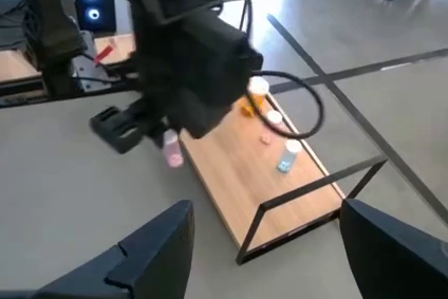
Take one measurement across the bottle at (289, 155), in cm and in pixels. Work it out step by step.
Physical size ≈ 6.0 cm
Opposite edges: (284, 173), (295, 140)
Size in the image = √((295 − 284)² + (173 − 140)²) = 35 px
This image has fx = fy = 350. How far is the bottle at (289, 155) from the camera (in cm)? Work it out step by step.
Distance = focal length × physical size ÷ size in the image = 350 × 6.0 ÷ 35 = 60.0 cm
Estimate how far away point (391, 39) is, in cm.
269.8
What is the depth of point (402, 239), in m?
0.076
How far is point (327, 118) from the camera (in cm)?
202.4
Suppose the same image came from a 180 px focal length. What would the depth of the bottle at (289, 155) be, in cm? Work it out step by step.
Distance = focal length × physical size ÷ size in the image = 180 × 6.0 ÷ 35 = 30.9 cm
